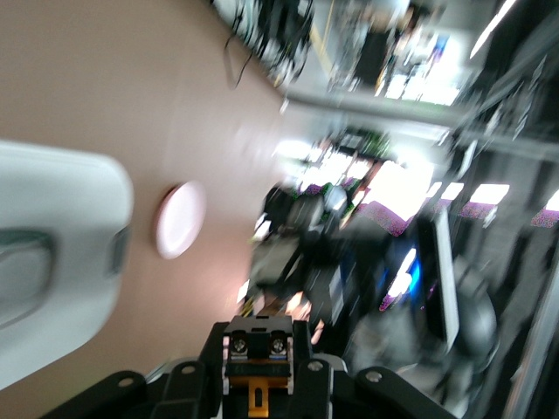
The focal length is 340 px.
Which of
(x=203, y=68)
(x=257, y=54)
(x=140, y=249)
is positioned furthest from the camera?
(x=257, y=54)

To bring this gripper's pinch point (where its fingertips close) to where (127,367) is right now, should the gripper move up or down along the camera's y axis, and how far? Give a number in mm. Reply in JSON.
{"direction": "down", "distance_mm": 308}

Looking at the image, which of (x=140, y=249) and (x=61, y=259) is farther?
(x=140, y=249)

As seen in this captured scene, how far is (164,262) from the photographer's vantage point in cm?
85.4

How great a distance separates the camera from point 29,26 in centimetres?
42.3

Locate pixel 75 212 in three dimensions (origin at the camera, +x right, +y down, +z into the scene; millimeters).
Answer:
(-225, -1, 365)

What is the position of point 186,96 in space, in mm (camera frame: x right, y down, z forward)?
(-222, -271, 781)

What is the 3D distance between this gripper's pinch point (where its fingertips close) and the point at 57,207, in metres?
0.291

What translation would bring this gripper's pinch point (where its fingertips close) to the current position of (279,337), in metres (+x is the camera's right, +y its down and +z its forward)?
(0.009, -0.011, -0.025)

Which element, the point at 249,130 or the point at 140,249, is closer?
the point at 140,249

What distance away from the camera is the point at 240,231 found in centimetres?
135.0

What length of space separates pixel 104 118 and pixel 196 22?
34.5 cm

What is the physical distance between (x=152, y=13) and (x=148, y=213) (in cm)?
39.4

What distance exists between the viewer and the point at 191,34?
0.746 m

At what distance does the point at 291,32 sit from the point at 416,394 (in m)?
1.313

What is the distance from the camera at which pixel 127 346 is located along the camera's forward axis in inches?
30.71

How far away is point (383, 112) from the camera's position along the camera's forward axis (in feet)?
4.386

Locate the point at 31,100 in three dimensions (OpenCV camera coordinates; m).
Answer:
(-0.333, -0.149, 0.444)

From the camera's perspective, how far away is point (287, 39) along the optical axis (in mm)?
1221

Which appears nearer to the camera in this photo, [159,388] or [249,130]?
[159,388]

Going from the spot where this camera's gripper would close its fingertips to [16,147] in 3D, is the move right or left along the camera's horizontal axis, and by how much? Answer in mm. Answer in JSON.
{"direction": "left", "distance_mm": 226}

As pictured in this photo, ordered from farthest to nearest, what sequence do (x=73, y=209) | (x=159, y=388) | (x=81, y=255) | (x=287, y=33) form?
(x=287, y=33)
(x=81, y=255)
(x=73, y=209)
(x=159, y=388)

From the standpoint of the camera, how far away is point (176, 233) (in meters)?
0.868

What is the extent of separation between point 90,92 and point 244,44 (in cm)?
60.0

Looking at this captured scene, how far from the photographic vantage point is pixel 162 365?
96.8 centimetres

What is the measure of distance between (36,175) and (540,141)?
1431mm

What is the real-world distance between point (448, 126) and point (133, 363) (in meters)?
1.287
